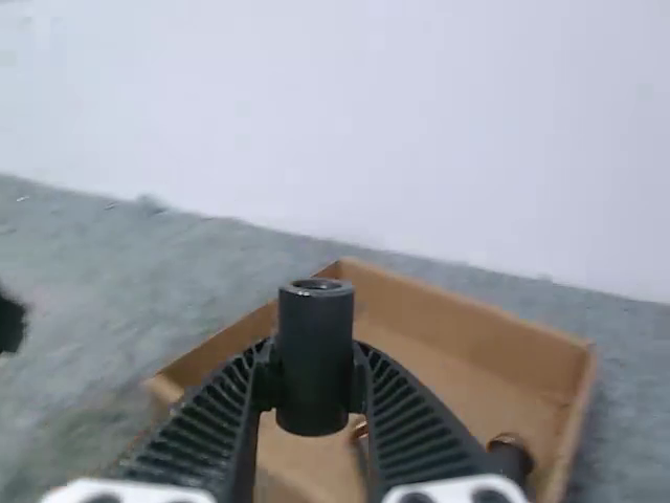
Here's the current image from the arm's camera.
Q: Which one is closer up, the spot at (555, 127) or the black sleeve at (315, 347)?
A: the black sleeve at (315, 347)
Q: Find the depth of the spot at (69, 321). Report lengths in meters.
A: ~0.353 m
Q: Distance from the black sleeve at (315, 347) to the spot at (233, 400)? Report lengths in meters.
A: ~0.024 m
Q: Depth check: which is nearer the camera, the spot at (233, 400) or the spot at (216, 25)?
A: the spot at (233, 400)
